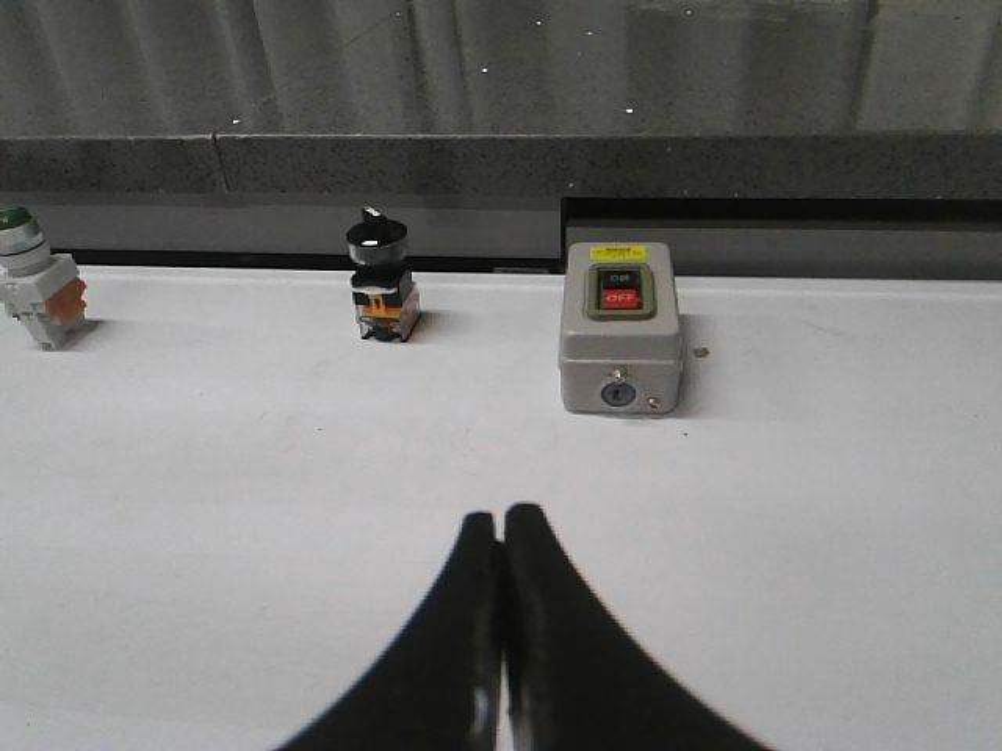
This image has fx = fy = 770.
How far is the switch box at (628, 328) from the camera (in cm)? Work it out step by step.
Real span ≈ 5.5 cm
Endpoints: (561, 328), (680, 328)
Span in the image = 680 − 561 = 119 px
Depth = focal length × real span ÷ span in the image = 770 × 5.5 ÷ 119 = 35.6 cm
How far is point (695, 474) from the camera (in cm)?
34.9
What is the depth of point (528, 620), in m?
0.082
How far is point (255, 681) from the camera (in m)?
0.276
